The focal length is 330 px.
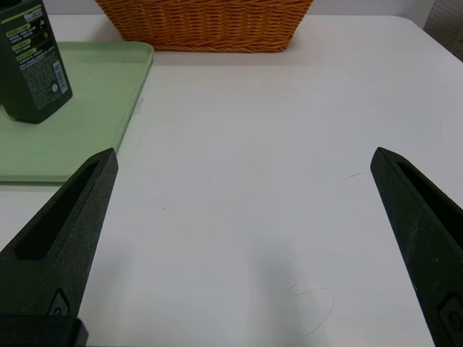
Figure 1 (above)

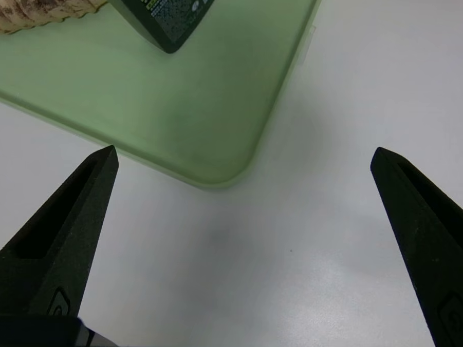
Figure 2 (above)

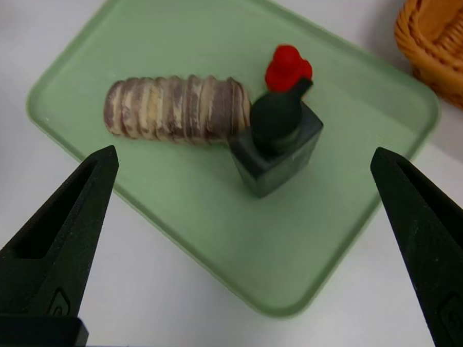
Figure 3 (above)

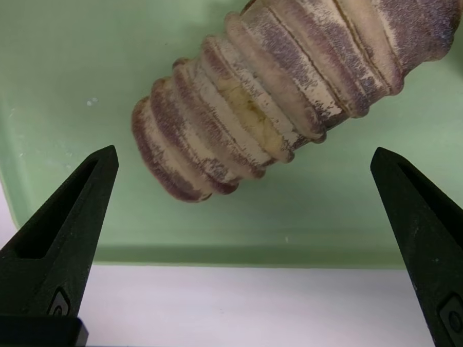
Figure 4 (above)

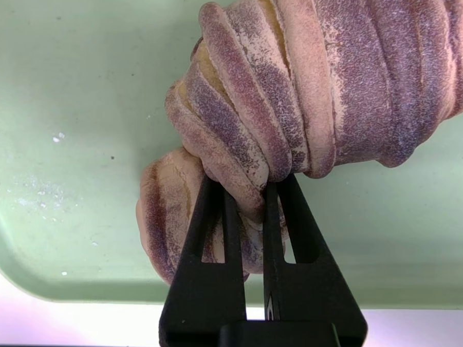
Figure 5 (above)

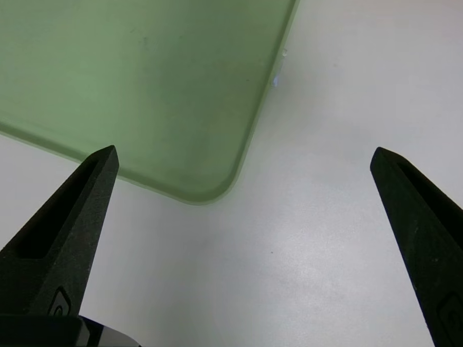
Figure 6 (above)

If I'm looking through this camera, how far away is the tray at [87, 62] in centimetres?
About 27.8 cm.

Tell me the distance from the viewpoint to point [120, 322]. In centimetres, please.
About 30.1 cm.

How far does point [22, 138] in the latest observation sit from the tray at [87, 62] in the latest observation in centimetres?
About 9.3 cm.

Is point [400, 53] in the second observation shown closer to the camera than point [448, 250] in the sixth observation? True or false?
False.

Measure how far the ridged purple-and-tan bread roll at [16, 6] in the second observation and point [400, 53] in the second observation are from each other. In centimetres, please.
About 28.6 cm.

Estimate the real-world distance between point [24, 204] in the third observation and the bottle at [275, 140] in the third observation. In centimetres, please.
About 30.3 cm.

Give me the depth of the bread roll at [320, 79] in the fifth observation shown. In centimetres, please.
About 8.8 cm.

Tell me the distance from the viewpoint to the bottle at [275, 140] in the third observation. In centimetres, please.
About 20.8 cm.

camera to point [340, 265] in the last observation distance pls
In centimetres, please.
About 27.6 cm.

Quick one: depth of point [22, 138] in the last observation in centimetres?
About 29.1 cm.

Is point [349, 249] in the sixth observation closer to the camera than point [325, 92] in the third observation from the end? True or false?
False.

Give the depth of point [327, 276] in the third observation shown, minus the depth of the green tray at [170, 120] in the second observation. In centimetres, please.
5.1 cm.

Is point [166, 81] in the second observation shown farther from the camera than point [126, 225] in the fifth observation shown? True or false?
True.

